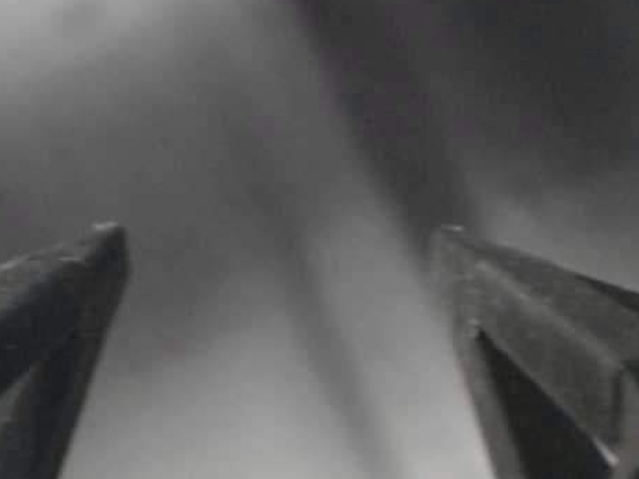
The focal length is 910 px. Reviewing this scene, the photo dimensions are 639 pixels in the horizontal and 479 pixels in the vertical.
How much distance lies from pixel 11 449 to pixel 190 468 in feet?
1.00

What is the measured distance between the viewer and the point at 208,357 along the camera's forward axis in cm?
40.2

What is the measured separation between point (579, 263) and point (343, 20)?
133 millimetres

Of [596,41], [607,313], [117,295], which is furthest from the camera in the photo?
[596,41]

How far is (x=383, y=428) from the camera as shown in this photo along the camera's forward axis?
1.263 ft

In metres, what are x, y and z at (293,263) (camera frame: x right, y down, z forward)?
(-0.011, 0.010, 0.383)

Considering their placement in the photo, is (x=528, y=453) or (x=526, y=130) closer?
(x=528, y=453)

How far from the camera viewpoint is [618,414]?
3.46 inches

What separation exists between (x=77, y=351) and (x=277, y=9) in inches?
10.31

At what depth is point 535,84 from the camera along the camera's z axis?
1.137 ft

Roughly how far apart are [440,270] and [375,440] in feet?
0.82

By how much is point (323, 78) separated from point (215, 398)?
15.0 centimetres

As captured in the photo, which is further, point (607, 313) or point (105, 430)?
point (105, 430)

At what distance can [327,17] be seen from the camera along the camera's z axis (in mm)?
364

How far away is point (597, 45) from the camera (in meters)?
0.34

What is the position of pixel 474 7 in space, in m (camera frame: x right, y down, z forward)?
(0.059, -0.089, 0.348)

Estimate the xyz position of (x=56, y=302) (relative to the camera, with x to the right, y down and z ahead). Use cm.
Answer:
(-3.5, 0.8, 11.9)

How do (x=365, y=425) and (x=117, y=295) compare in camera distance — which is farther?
(x=365, y=425)

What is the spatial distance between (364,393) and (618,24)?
177 millimetres

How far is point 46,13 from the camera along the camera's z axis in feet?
1.30

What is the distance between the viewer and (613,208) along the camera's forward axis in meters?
0.35

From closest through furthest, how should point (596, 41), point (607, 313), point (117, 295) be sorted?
point (607, 313) < point (117, 295) < point (596, 41)

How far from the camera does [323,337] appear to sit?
0.38 metres
